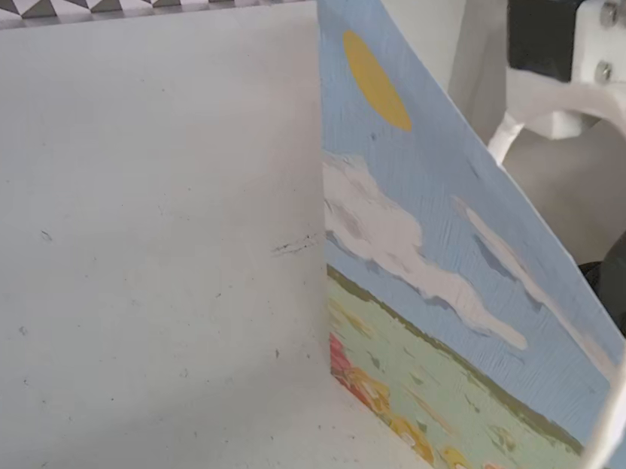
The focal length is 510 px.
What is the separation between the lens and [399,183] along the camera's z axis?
0.512 ft

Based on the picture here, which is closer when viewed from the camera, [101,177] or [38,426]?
[38,426]

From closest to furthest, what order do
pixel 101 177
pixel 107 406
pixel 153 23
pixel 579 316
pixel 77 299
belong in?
pixel 579 316
pixel 107 406
pixel 77 299
pixel 101 177
pixel 153 23

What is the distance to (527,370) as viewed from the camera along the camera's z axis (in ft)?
0.487

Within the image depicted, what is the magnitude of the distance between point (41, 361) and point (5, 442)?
4.4 centimetres

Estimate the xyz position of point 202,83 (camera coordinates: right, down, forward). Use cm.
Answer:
(-8.7, -12.5, 52.7)

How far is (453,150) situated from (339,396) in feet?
0.836

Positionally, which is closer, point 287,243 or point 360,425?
point 360,425

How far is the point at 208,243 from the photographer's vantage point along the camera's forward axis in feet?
1.401

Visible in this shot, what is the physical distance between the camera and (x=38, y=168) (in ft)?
1.549

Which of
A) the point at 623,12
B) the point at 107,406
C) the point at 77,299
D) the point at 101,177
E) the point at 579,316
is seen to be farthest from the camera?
the point at 101,177

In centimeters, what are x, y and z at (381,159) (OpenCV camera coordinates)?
(2.2, -2.1, 16.1)

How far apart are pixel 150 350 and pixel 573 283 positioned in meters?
0.318

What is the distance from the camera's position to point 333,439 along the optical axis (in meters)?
0.333

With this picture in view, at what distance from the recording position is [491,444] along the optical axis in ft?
0.697

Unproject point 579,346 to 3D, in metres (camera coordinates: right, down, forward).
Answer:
(0.068, 0.028, 0.119)

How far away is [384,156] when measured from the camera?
15.9 centimetres

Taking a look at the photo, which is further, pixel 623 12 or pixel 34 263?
pixel 34 263

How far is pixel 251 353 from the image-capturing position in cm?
37.1

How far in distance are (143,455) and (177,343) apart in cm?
6.5

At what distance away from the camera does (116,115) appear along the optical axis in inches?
19.74

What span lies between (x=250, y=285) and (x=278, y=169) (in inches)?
4.32

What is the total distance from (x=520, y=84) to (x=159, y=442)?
287mm
